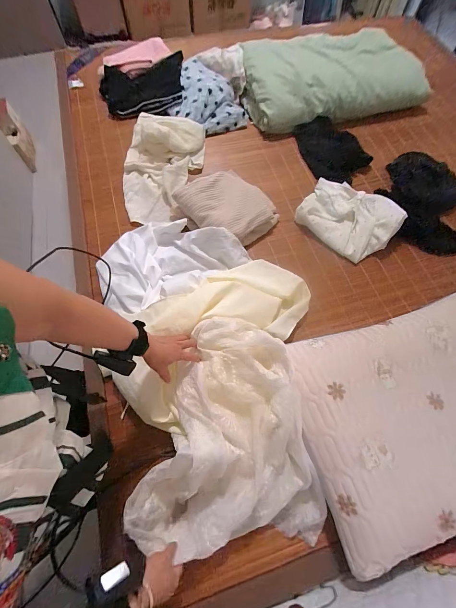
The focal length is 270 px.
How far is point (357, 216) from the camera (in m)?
0.790
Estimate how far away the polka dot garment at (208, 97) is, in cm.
99.6
